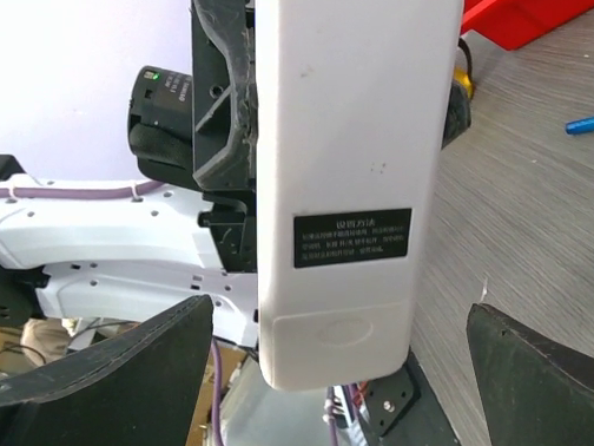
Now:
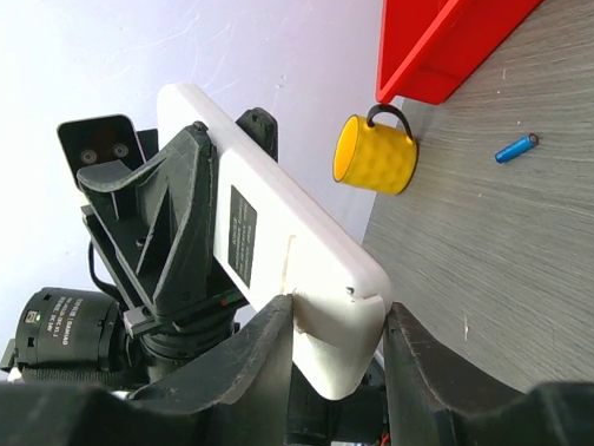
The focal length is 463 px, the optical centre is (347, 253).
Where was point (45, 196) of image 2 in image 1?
[60, 41]
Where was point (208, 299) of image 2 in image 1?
moved
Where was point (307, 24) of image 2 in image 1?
out of view
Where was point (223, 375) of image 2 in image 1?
on the gripper
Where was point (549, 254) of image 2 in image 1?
out of view
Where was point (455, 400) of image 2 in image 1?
on the gripper
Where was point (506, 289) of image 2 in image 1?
[539, 265]
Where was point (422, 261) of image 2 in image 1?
[450, 211]
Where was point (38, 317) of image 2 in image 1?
moved
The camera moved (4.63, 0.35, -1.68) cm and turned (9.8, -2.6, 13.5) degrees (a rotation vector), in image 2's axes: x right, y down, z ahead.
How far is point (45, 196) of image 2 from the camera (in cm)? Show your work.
Match in image 1: (60, 41)
Lens distortion: small
Corrected for the turn = (60, 41) rotated by (-9.8, 2.6, -13.5) degrees = (72, 198)
Shift in x = 72 - 45 = 27 px
Pixels from centre = 72 - 347 = -275 px
Depth = (focal length · move right - pixels from centre · move ahead) / shift = (463 · 4.63 - (-275) · (-1.68)) / 27 = (2143.69 - 462) / 27 = 1681.69 / 27 = 62.3 cm
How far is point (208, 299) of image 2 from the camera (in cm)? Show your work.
Match in image 1: it moved, so can't triangulate
Estimated depth ≈ 20.1 cm
